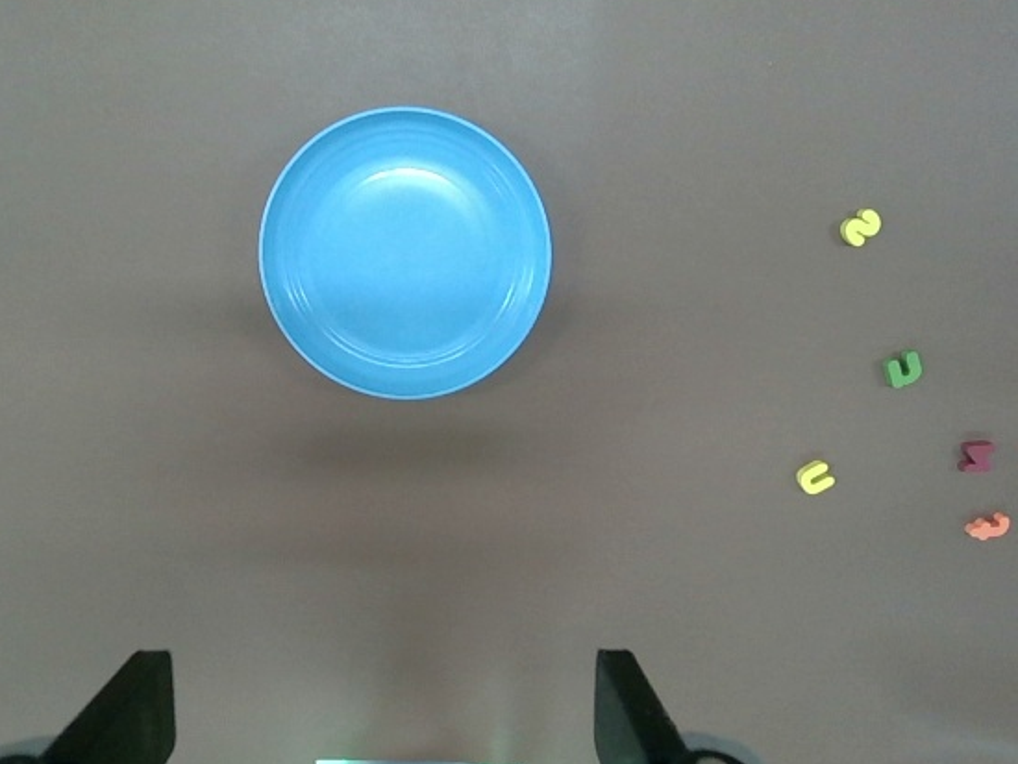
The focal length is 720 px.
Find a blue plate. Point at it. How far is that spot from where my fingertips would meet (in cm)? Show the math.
Where the fingertips would meet: at (386, 665), depth: about 16.4 cm
Blue plate: at (408, 228), depth: about 49.6 cm
Forward = object depth - fingertip depth = 49.6 - 16.4 = 33.2 cm
Right of the fingertips: about -0.6 cm
Down from the fingertips: about -17.7 cm
Straight-line distance = sqrt(forward^2 + right^2 + down^2) = sqrt(33.2^2 + (-0.6)^2 + (-17.7)^2) = 37.6 cm
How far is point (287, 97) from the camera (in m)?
0.47
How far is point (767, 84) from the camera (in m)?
0.47
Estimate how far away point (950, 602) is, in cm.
61.4
